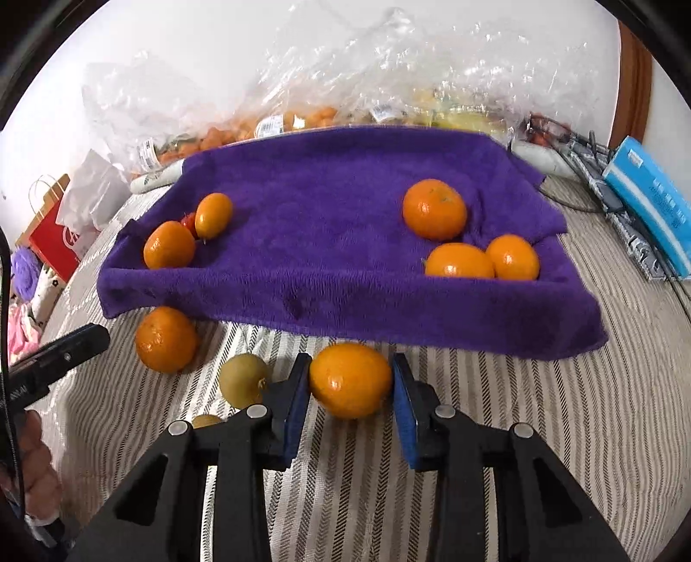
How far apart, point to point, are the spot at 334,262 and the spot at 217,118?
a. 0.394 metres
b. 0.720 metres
a.
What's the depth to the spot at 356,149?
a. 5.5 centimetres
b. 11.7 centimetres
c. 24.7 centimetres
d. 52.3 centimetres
c.
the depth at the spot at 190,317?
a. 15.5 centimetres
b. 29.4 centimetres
a.
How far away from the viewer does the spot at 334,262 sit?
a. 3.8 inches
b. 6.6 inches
b.
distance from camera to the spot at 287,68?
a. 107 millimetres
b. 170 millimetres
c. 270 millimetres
c.
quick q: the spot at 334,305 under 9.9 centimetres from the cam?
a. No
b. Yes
a.
